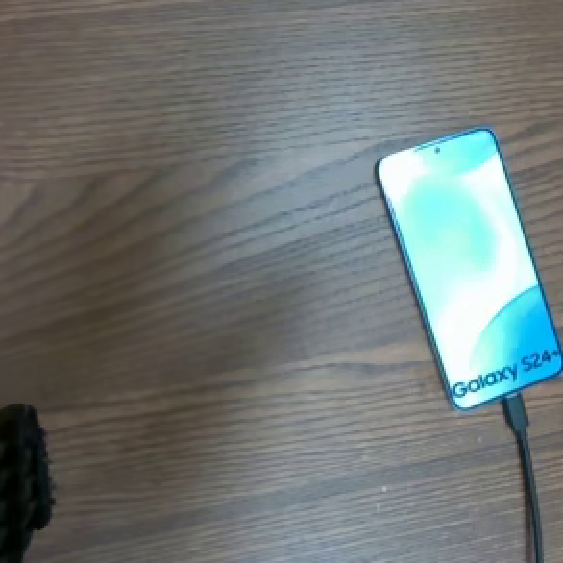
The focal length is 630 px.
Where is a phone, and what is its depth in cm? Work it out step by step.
Position in the image: (446, 189)
Endpoints: (432, 143), (511, 392)
Size in the image = sqrt((511 - 432)^2 + (392 - 143)^2) = 261 px
True size ≈ 15.6 cm
Distance = focal length * true size / size in the image = 630 * 15.6 / 261 = 37.7 cm
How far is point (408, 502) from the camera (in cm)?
37.2
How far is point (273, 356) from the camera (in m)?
0.36
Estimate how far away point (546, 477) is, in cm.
38.8
